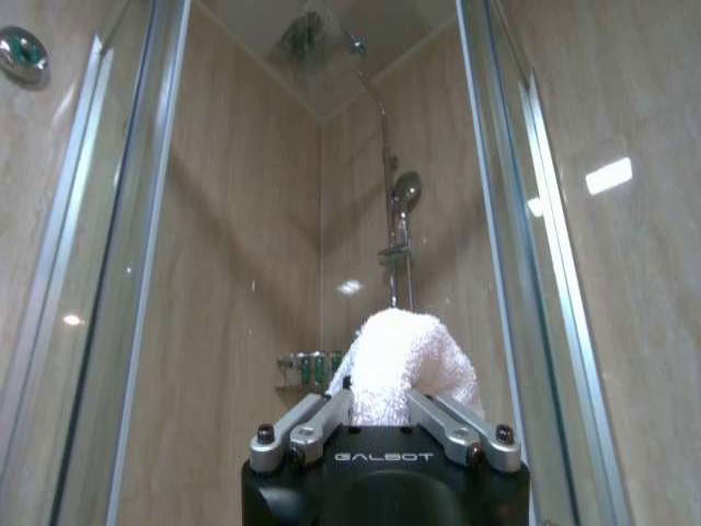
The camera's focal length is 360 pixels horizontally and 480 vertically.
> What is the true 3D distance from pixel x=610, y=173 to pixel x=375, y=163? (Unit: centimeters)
Around 77.7 cm.
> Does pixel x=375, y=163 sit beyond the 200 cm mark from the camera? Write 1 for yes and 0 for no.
0
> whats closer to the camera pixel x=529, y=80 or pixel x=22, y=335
Pixel x=22, y=335 is closer to the camera.
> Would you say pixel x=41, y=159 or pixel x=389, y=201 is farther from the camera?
The farther one is pixel x=389, y=201.
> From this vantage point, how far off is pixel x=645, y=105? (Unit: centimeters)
Pixel x=645, y=105 sits about 82.4 cm away.
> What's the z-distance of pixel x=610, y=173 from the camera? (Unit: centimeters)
84.8 cm, roughly.
